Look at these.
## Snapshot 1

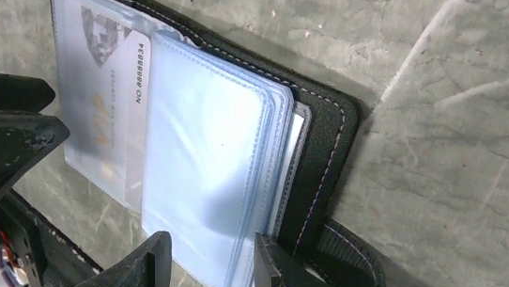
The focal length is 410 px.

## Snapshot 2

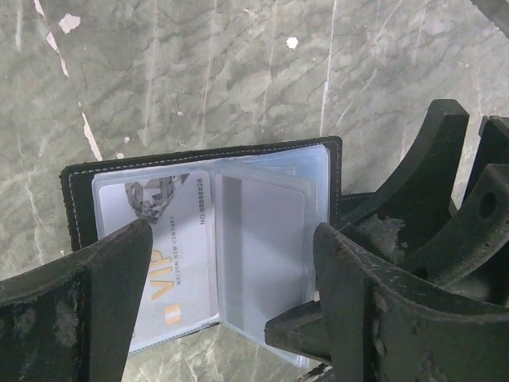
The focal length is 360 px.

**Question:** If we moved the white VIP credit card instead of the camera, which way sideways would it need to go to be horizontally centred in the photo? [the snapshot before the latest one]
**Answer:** right

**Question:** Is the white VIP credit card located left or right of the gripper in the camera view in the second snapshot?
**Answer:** left

